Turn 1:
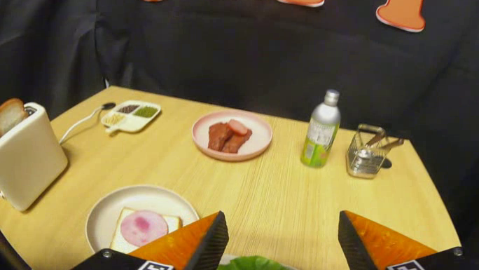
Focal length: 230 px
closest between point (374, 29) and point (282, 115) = Point (374, 29)
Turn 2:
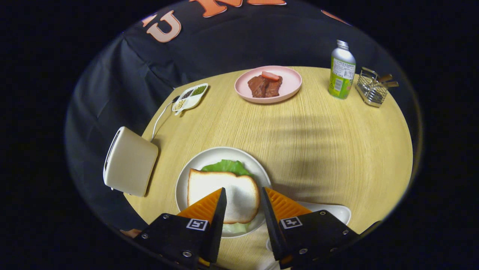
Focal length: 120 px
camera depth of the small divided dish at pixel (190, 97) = 17 in
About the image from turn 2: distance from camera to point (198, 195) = 7 in
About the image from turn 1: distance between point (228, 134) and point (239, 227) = 10 in
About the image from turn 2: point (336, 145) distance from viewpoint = 8 in
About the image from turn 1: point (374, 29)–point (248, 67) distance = 17 in
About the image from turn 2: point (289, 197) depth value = 7 in
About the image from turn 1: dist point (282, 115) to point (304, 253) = 22 in
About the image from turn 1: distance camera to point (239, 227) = 14 in
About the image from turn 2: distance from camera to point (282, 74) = 14 in
